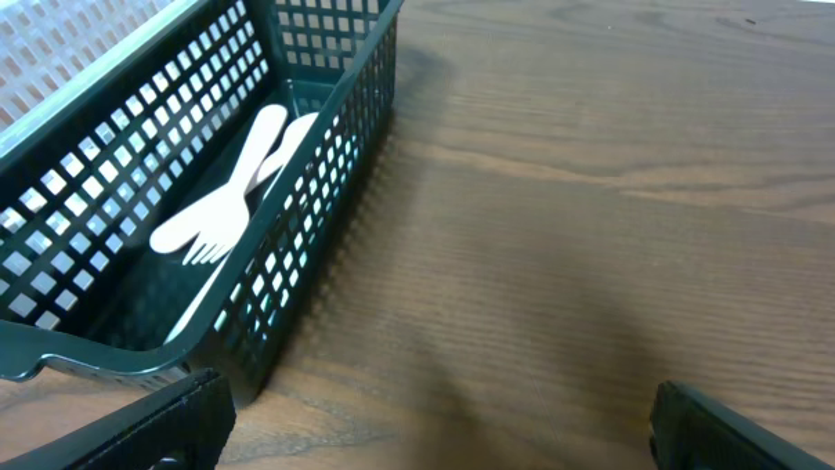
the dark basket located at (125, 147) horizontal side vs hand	Left
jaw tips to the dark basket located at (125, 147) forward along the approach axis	6.7 in
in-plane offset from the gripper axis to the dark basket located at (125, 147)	Left: 6.7 in; up: 0.8 in
